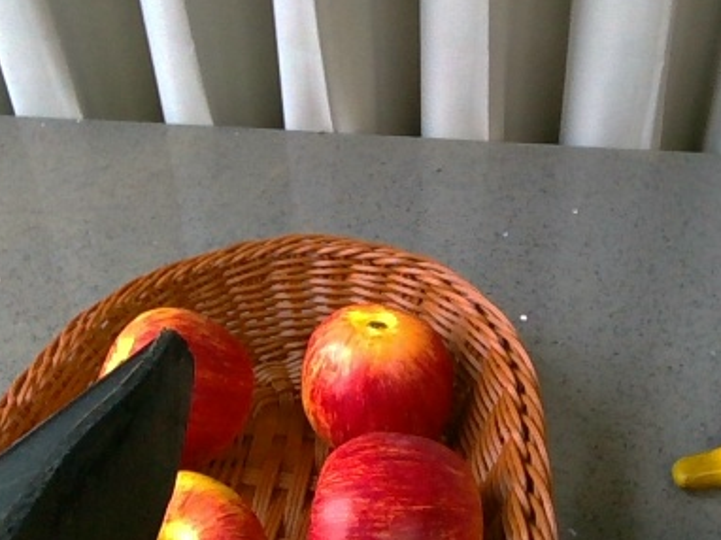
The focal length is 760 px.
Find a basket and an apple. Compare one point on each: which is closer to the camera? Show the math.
Basket: at (268, 287), depth: about 43.0 cm
Apple: at (395, 510), depth: about 25.8 cm
Compare the depths: 25.8 < 43.0
Closer to the camera: apple
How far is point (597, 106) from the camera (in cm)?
67.5
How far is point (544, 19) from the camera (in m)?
0.669
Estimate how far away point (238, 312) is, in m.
0.427
